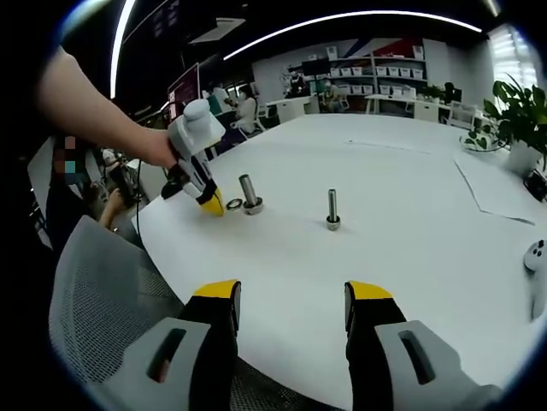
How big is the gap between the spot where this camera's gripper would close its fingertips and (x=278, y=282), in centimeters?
7.9

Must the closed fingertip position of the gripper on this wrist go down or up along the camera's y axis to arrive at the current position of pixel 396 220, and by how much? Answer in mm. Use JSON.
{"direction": "up", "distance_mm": 32}

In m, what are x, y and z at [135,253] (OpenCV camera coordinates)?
(-0.297, 0.098, 0.254)

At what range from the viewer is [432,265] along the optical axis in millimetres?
155

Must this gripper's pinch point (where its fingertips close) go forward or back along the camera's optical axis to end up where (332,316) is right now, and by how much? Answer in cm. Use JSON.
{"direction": "forward", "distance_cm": 2.1}

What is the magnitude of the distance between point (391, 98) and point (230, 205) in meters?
3.107

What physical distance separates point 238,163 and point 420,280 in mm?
551

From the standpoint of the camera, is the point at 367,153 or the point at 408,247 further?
the point at 367,153

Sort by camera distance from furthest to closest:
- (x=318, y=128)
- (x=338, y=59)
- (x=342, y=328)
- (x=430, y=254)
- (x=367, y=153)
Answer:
(x=338, y=59)
(x=318, y=128)
(x=367, y=153)
(x=430, y=254)
(x=342, y=328)

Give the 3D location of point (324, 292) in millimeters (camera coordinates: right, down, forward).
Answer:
(41, 94, 173)

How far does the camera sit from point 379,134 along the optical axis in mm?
566

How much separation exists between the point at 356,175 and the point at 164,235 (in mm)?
425

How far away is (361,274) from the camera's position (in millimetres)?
180

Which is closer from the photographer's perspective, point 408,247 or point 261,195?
point 408,247

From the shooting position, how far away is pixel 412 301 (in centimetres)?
13.3

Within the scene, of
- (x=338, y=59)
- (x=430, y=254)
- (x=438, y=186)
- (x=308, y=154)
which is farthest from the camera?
(x=338, y=59)

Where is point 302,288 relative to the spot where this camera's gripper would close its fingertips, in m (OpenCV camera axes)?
(0.007, 0.037, 0.056)

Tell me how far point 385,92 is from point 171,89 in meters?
5.209

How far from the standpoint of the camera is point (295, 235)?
0.828 feet

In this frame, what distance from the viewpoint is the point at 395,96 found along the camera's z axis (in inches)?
88.25

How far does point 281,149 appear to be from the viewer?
57.9 centimetres

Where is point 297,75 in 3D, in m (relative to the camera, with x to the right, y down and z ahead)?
(0.350, -3.746, 4.290)

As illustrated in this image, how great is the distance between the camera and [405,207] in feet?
0.809

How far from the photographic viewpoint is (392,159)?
38.9 centimetres

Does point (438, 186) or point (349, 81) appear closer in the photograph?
point (438, 186)

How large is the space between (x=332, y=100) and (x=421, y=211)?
15.220ft

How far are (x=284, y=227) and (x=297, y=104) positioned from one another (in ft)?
12.088
